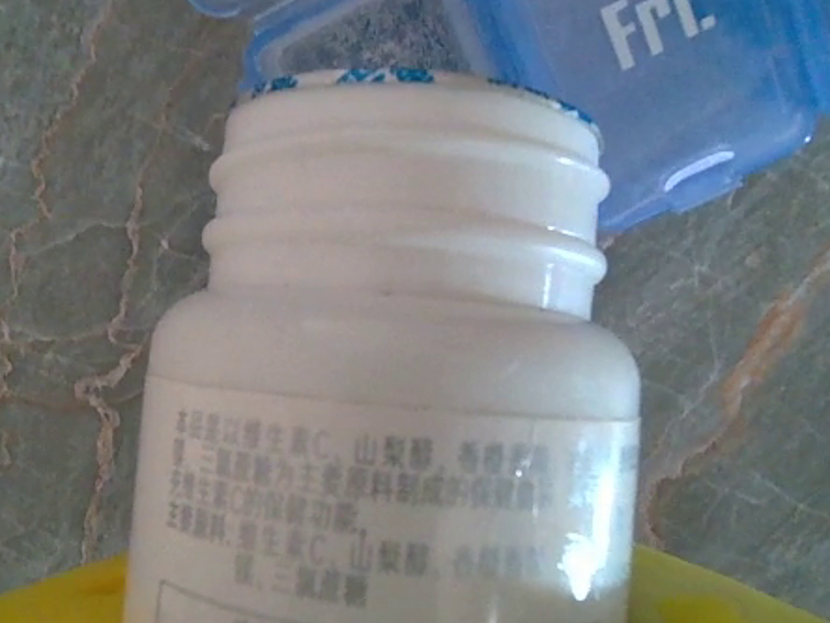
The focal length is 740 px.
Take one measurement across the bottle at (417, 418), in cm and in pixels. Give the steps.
Actual size ≈ 4.4 cm
Opposite edges: (147, 395), (637, 438)
Apparent size = √((637 − 147)² + (438 − 395)²) = 492 px
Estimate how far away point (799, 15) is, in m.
0.077
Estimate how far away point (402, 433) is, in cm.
5.6
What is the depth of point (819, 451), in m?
0.121
